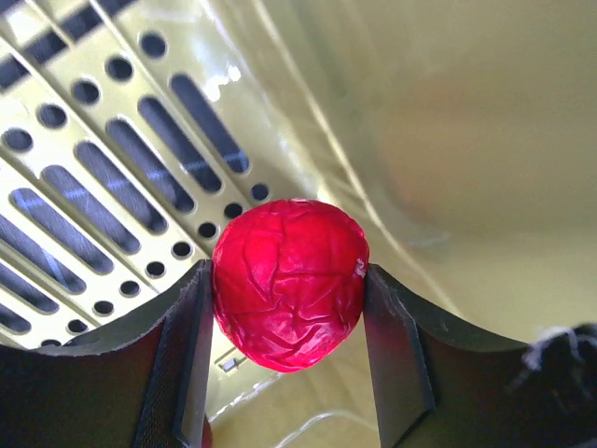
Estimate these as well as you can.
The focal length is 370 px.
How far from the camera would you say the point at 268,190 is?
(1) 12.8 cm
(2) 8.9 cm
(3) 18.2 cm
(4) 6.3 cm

(3) 18.2 cm

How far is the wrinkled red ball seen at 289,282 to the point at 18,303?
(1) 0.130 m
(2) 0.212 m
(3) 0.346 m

(1) 0.130 m

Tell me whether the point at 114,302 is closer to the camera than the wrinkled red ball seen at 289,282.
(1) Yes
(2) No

(2) No

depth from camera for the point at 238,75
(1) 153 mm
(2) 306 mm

(1) 153 mm

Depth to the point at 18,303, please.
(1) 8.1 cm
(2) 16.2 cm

(2) 16.2 cm

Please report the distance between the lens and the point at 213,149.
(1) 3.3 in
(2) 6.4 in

(2) 6.4 in

